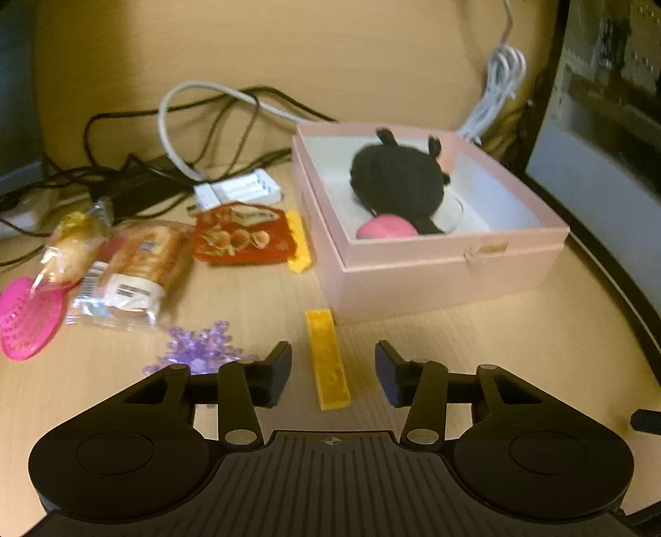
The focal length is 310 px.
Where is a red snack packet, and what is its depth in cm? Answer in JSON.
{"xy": [232, 234], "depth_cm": 22.6}
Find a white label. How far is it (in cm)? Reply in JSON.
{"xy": [127, 293], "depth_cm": 15.8}
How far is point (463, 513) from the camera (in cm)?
3.7
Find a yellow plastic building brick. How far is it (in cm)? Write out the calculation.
Location: (334, 394)
Opposite edges: (312, 361), (341, 356)
Apparent size = sqrt((341 - 312)^2 + (361 - 356)^2) = 29 px
Real size ≈ 1.6 cm
Distance = focal length * real size / apparent size = 310 * 1.6 / 29 = 17.1 cm
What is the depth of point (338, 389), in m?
0.16
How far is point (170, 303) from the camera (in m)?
0.20
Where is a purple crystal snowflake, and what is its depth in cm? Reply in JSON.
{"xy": [205, 351], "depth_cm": 17.3}
